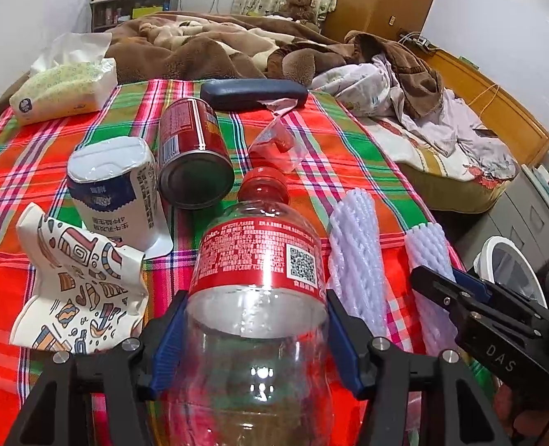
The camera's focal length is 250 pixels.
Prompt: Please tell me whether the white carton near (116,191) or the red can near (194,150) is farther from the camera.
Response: red can

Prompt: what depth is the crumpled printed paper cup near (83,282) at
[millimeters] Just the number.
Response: 99

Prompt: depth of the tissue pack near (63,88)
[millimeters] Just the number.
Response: 183

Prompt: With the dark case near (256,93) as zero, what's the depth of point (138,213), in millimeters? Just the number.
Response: -156

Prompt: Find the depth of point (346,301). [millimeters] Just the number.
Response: 124

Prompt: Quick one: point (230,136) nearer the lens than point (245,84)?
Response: yes

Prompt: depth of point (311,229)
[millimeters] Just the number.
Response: 122

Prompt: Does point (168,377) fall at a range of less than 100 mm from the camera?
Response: yes

